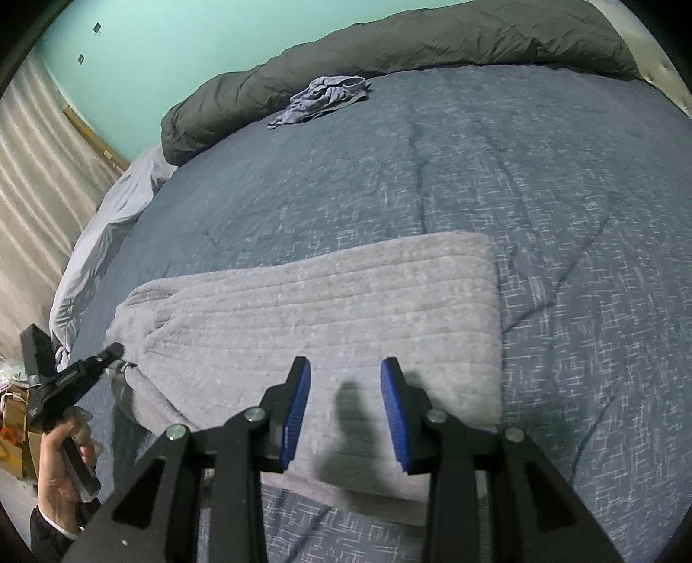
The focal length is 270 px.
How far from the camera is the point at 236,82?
70.2cm

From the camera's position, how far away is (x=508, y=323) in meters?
0.184

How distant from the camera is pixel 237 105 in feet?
2.325

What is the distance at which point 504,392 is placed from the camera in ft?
0.528

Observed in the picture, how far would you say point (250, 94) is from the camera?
0.680 meters
